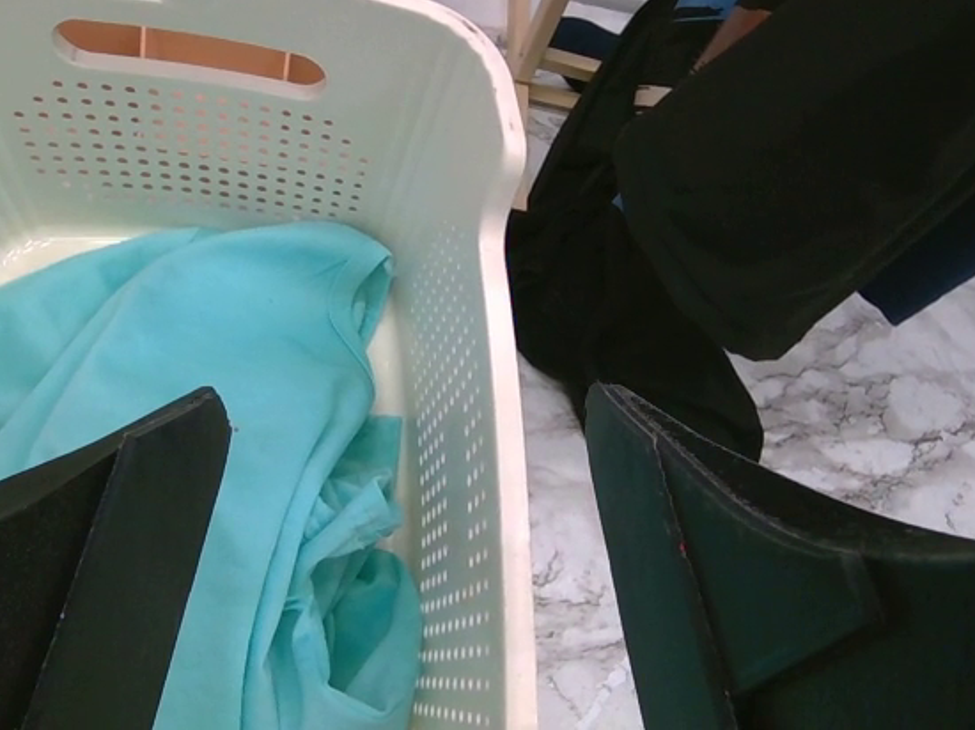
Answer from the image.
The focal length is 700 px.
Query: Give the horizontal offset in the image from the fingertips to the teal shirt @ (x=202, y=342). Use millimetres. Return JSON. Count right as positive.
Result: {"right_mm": -107}
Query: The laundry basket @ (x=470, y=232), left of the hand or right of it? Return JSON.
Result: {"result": "right"}
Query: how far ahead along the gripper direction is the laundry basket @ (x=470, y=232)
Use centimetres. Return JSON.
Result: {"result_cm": 13.2}
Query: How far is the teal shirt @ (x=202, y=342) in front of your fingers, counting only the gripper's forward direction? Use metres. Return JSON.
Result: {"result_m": 0.125}
